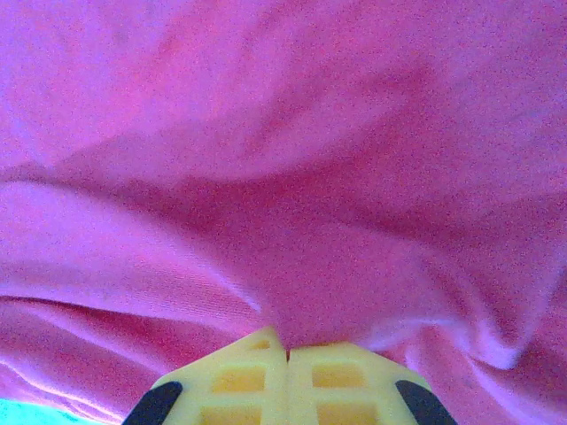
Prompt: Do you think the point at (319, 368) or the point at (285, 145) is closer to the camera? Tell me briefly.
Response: It's the point at (319, 368).

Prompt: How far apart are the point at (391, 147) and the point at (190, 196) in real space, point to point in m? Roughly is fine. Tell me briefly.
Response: It's about 0.06 meters.

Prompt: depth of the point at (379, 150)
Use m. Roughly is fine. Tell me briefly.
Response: Depth: 0.09 meters.

